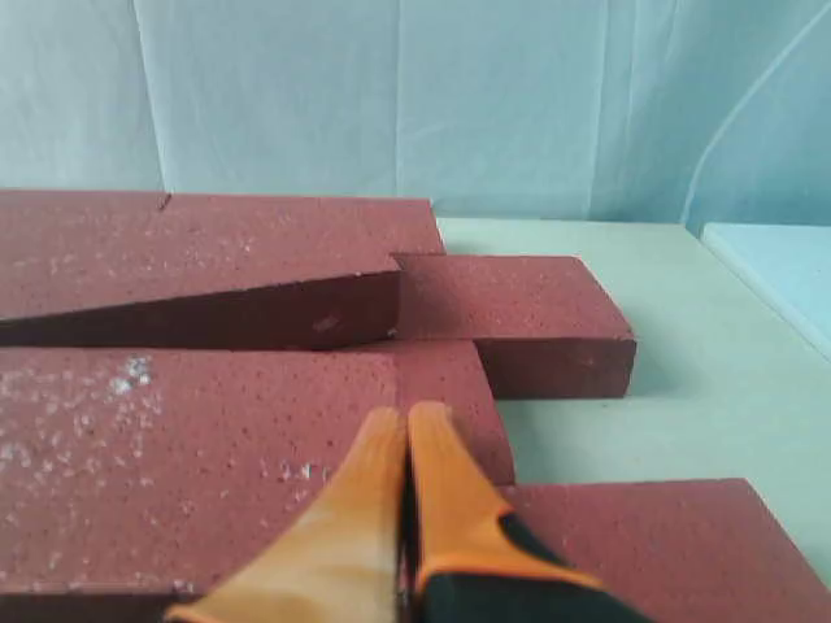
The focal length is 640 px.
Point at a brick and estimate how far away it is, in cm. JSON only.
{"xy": [552, 338], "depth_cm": 41.8}
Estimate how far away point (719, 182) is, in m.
0.707
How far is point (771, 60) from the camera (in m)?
0.646
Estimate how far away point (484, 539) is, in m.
0.075
